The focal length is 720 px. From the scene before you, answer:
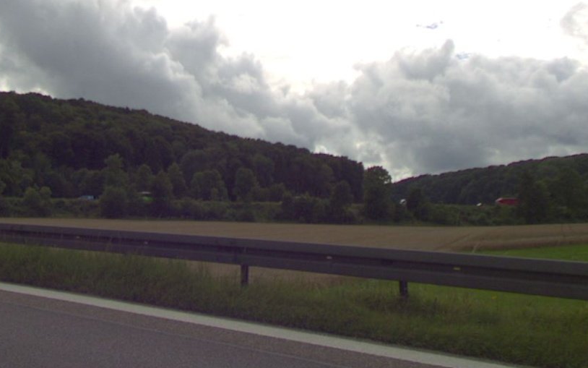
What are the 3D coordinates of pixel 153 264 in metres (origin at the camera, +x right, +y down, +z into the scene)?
(-1.71, 0.95, 8.56)

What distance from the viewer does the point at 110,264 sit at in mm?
8984

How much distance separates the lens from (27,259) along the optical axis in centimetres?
957

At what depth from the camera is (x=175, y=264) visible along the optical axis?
8.84 m

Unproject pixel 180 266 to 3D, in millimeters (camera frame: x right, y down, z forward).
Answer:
(-1399, 982, 8711)

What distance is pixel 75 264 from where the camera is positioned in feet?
30.2

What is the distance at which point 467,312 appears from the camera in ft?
125

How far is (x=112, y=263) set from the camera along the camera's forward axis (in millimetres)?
9027

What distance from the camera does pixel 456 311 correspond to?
37889 mm

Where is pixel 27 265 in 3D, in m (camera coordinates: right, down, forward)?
(-3.60, 1.08, 9.38)

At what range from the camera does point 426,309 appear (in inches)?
1502

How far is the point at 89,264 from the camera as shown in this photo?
30.1 feet
